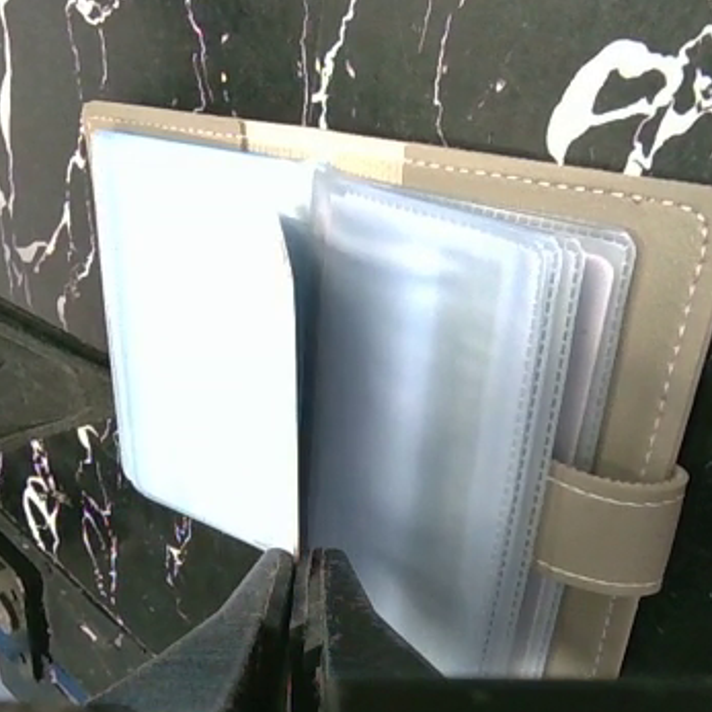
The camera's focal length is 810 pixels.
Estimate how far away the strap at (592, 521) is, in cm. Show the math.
True size ≈ 2.1 cm
Endpoints: (544, 513), (674, 536)
Apparent size = √((674 - 544)² + (536 - 513)²) = 132 px
Depth = focal length × true size / apparent size = 810 × 2.1 / 132 = 12.9 cm
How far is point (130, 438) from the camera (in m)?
0.220
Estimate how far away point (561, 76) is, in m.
0.122
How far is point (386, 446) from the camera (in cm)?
15.3
